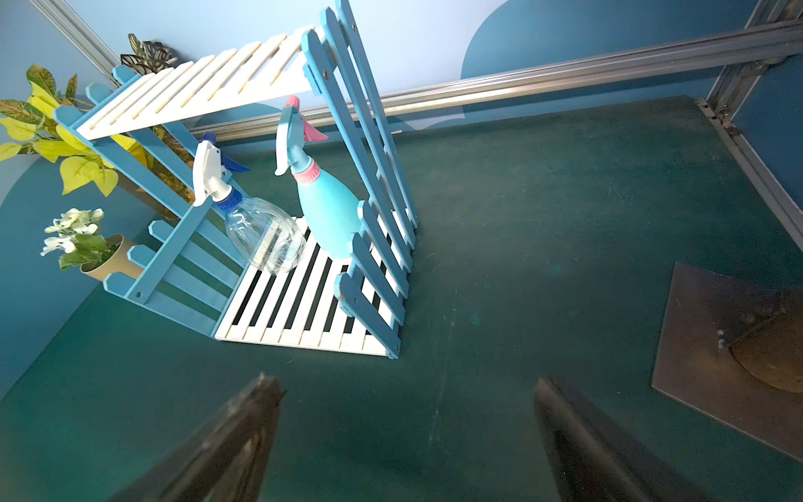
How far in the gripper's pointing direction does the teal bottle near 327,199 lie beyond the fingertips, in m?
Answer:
0.291 m.
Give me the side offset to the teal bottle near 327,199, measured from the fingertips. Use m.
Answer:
Left: 0.099 m.
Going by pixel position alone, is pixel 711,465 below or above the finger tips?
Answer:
Below.
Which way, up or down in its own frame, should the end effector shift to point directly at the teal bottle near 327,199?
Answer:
Down.
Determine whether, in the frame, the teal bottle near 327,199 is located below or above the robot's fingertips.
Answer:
Above.
